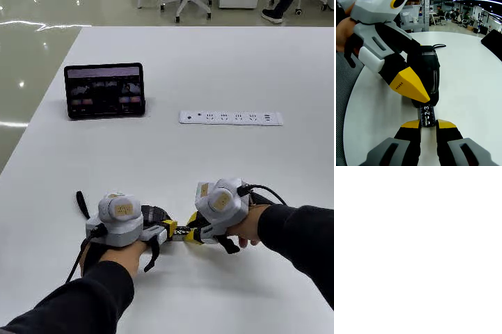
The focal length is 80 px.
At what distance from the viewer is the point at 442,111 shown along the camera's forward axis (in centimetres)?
13.3

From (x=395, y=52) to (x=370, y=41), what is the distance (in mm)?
32

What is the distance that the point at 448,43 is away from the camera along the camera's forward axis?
296 millimetres

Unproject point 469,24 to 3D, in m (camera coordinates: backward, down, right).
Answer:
(-3.059, -3.372, 2.805)

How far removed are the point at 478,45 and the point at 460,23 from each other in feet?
16.410

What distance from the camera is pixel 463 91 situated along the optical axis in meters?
0.153

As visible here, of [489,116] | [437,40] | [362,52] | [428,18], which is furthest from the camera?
[428,18]

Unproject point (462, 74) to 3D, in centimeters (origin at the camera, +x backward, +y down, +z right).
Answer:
(-18.1, -2.1, 10.9)

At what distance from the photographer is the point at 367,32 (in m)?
0.066

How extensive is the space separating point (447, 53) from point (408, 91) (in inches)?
8.56

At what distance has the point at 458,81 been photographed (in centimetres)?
17.0

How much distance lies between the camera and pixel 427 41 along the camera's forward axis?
31.6 cm

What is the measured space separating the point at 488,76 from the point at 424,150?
0.242m

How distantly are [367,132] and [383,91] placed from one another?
0.099 metres

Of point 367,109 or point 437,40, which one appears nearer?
point 367,109

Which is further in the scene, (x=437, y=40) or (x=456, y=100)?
(x=437, y=40)

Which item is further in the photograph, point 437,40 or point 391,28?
point 437,40

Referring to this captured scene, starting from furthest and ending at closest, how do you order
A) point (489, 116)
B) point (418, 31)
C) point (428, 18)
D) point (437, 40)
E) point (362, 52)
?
point (418, 31) → point (428, 18) → point (437, 40) → point (489, 116) → point (362, 52)

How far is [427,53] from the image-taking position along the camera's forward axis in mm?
99

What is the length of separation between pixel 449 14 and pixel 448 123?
571.3 cm

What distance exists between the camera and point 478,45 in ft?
0.972

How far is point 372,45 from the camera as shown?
0.215 ft

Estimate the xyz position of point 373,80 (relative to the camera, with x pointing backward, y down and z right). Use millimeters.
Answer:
(-197, -7, -125)
